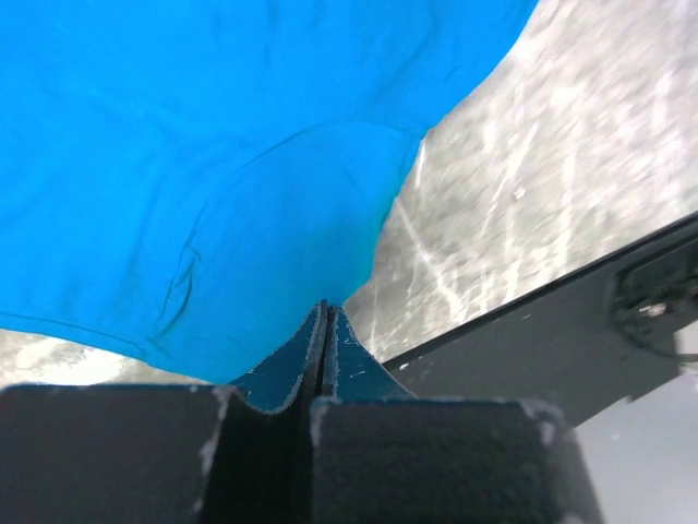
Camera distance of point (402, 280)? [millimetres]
~288 mm
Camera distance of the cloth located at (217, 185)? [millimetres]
~244 mm
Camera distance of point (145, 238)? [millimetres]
~235 mm
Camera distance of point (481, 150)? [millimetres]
~299 mm
